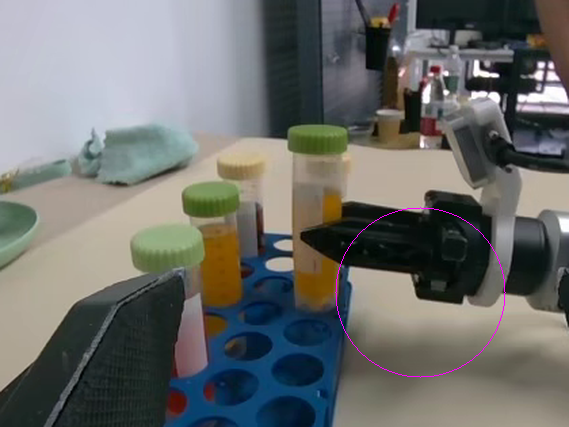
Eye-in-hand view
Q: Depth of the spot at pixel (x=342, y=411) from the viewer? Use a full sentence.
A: The distance between the lens and the spot at pixel (x=342, y=411) is 30.9 cm.
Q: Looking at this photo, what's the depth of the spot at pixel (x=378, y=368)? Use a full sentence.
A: The camera sees the spot at pixel (x=378, y=368) at a depth of 34.5 cm.
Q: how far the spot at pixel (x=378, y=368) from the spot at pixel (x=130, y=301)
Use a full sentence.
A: The spot at pixel (x=378, y=368) and the spot at pixel (x=130, y=301) are 29.3 cm apart.
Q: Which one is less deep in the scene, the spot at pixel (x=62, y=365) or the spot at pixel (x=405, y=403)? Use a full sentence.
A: For the spot at pixel (x=62, y=365) versus the spot at pixel (x=405, y=403), closer to the camera is the spot at pixel (x=62, y=365).
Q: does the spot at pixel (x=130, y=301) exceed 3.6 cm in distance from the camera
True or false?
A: true
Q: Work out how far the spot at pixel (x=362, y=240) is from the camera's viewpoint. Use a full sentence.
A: From the viewpoint of this photo, the spot at pixel (x=362, y=240) is 29.9 cm away.
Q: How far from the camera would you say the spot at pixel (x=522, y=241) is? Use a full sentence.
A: The scene depth at the spot at pixel (x=522, y=241) is 29.4 cm.
